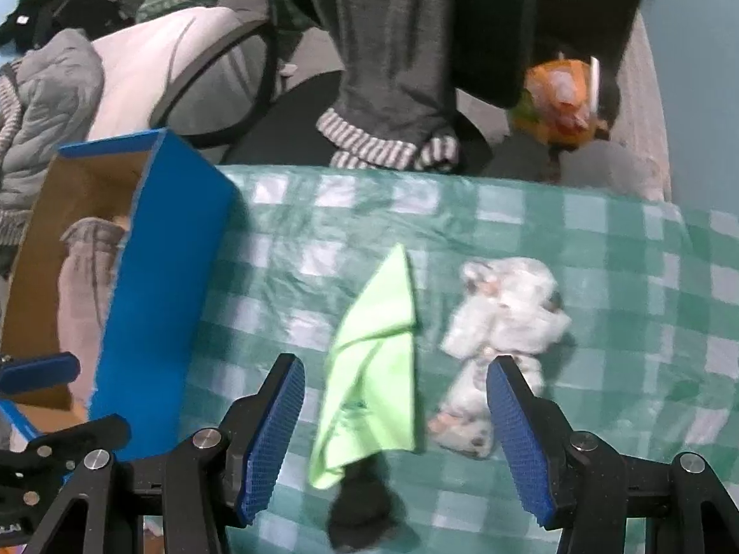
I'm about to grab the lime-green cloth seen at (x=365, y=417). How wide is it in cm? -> roughly 6.5 centimetres
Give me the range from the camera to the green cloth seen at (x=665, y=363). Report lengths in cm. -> roughly 23.8 centimetres
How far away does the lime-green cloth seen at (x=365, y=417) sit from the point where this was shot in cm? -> roughly 26.9 centimetres
